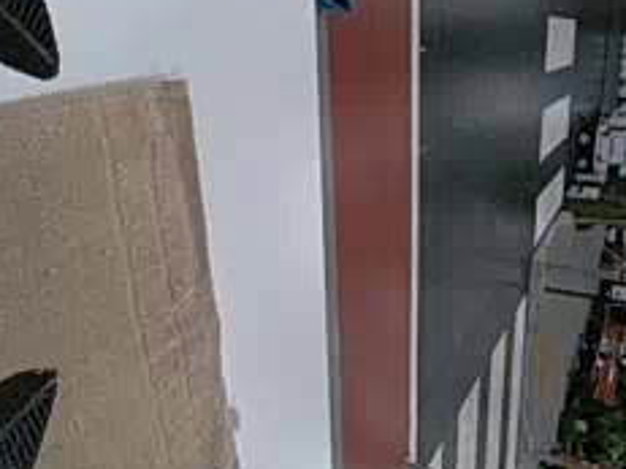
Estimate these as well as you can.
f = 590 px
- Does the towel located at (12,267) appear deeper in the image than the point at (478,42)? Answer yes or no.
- no
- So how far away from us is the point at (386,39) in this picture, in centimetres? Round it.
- 261 centimetres
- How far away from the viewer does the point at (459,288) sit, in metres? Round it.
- 4.09 metres
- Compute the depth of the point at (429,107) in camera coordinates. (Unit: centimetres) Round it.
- 321 centimetres
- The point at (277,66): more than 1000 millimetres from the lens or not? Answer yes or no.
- no
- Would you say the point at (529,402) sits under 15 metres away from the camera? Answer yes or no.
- yes
